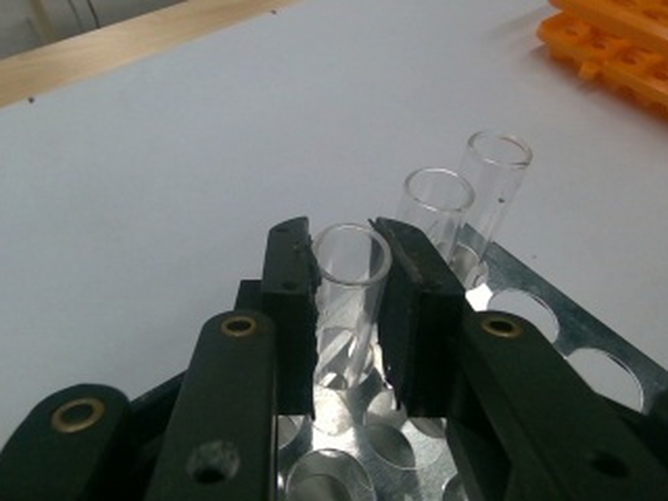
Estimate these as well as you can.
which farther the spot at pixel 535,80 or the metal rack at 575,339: the spot at pixel 535,80
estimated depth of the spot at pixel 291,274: 8.4 cm
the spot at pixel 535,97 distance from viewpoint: 31.8 cm
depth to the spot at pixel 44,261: 21.5 cm
